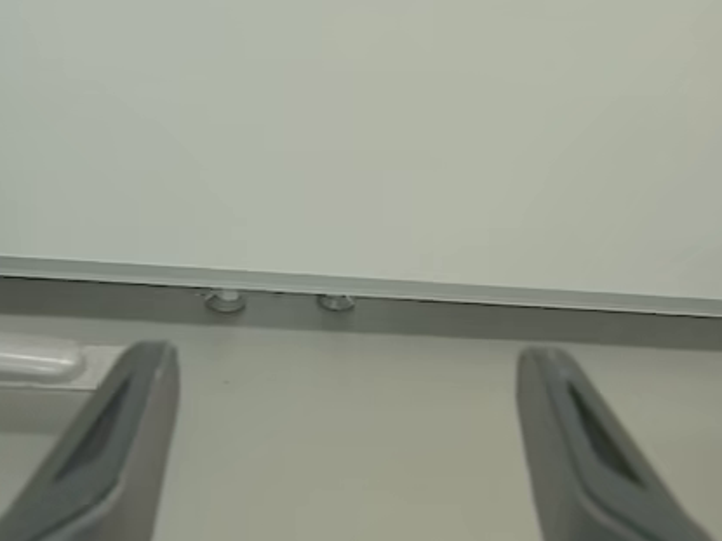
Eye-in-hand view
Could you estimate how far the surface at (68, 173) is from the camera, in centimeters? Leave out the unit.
65.9
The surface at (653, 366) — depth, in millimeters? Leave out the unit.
839
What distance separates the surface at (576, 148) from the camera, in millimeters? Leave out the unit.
698
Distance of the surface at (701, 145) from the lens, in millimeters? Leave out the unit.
706
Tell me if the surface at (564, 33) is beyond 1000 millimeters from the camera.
No.
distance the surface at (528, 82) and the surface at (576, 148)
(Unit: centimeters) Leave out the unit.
7.6
